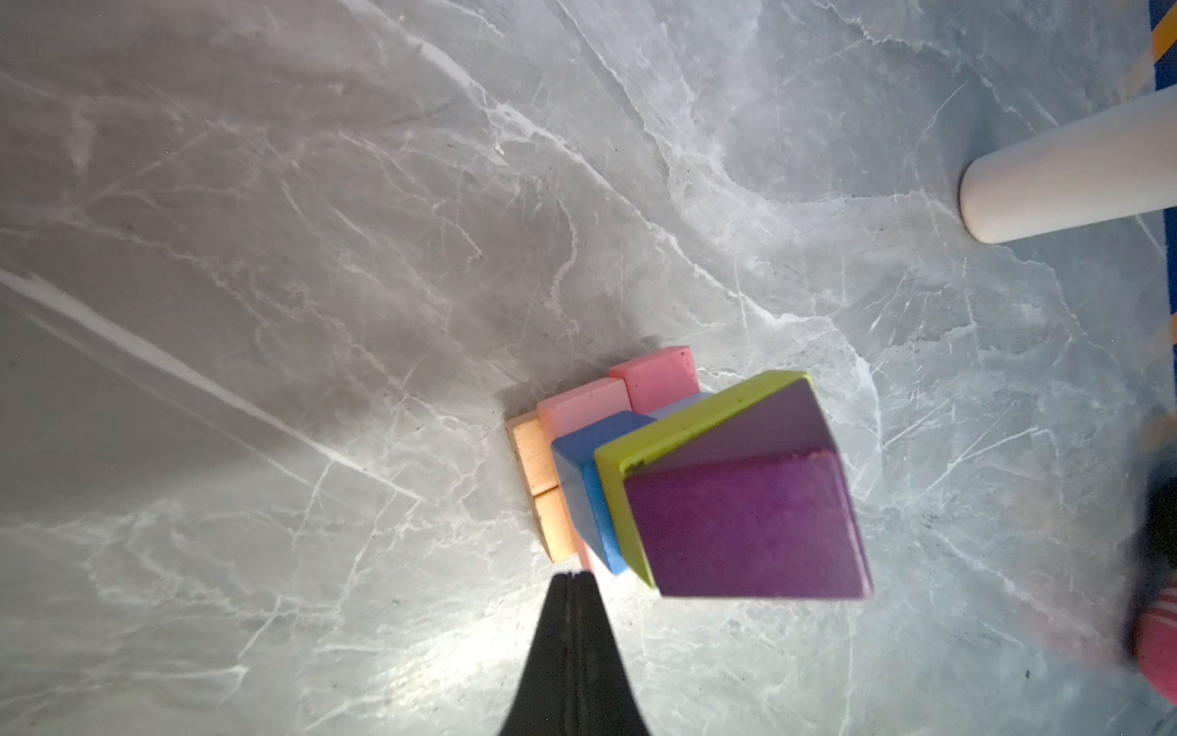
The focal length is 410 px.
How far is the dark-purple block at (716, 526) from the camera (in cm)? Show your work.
Physical size ≈ 4.1 cm
Edge pixels: (645, 550), (846, 484)
Size in the image = √((846 − 645)² + (550 − 484)²) = 212 px
Depth = focal length × physical size / size in the image = 410 × 4.1 / 212 = 7.9 cm
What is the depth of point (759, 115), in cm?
19.8
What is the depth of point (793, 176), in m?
0.206
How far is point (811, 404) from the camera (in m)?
0.094
